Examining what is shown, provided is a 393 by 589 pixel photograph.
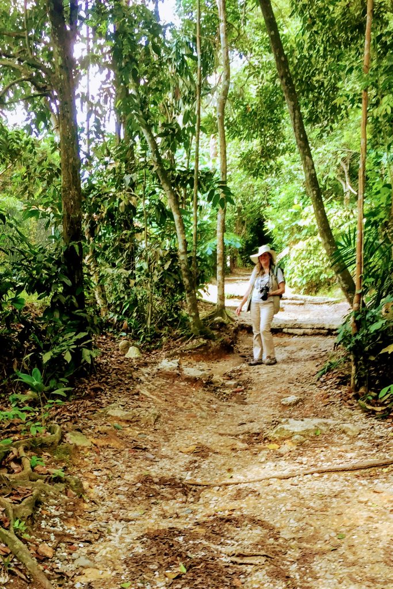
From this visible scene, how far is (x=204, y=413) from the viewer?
503 centimetres

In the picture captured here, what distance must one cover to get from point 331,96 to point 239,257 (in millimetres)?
18111

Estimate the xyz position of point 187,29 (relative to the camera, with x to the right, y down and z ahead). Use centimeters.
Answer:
(-16, -470, 812)

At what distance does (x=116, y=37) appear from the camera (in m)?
4.83

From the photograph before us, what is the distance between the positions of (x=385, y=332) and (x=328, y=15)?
5046 mm

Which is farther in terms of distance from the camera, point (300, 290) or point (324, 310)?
point (300, 290)

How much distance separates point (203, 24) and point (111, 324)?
19.4 feet

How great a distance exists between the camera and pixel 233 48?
9.45 meters

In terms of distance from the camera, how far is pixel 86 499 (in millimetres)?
3090

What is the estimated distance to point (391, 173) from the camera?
5320mm

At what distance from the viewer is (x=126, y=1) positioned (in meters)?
7.84

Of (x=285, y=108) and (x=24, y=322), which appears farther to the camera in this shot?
(x=285, y=108)

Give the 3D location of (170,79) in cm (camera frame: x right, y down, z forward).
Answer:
(-41, -330, 704)

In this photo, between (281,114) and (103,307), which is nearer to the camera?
(103,307)

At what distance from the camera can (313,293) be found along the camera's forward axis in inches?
571

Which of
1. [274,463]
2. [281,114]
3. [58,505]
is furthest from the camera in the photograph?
[281,114]

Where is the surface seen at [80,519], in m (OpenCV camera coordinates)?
(-0.72, 1.40, 2.85)

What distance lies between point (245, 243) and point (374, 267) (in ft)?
67.7

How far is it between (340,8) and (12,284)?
592 cm

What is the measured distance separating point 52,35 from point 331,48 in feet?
14.7

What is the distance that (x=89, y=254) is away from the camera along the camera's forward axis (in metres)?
7.99

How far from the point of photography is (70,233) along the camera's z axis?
4.88m

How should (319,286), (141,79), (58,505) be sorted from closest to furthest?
(58,505), (141,79), (319,286)
